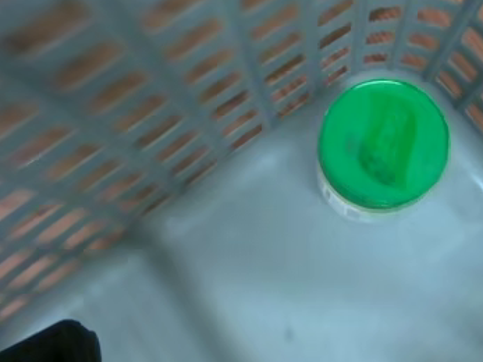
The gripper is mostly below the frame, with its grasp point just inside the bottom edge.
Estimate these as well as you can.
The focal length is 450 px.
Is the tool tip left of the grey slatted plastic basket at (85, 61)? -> no
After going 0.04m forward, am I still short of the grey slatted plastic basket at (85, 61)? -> yes
